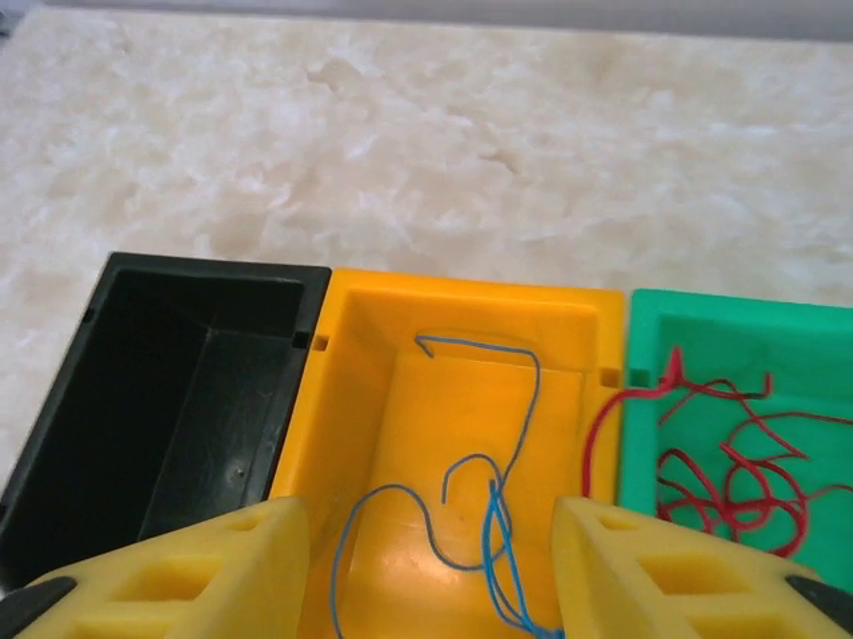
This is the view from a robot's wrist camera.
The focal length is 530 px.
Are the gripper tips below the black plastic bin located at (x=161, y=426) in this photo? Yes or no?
Yes
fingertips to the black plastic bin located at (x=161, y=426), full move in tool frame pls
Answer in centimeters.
14.6 cm left, 10.3 cm down and 16.6 cm forward
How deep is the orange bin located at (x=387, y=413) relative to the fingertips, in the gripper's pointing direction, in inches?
6.2 in
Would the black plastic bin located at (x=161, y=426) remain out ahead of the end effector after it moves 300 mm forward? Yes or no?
No
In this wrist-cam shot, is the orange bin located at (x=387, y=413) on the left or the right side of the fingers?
Left
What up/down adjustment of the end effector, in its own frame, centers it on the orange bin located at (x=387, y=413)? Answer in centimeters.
8.7 cm down
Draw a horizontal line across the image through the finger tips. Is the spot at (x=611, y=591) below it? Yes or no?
Yes
